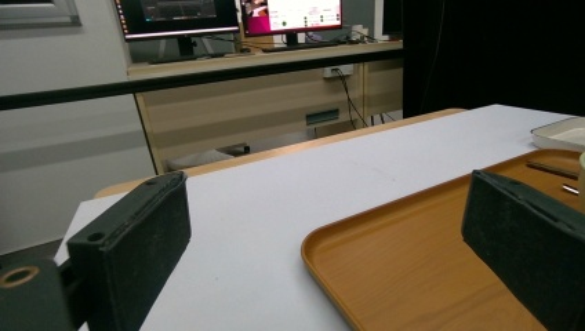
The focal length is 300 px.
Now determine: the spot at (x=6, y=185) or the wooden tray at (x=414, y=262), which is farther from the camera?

The spot at (x=6, y=185), by depth.

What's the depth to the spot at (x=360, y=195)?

Roughly 340 mm.

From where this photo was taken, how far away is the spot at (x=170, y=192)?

That's 83 mm.

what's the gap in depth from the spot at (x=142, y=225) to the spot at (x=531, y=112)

That's about 510 mm.

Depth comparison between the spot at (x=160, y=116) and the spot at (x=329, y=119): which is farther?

The spot at (x=329, y=119) is the more distant one.

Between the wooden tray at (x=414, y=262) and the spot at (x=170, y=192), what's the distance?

Just about 206 mm.

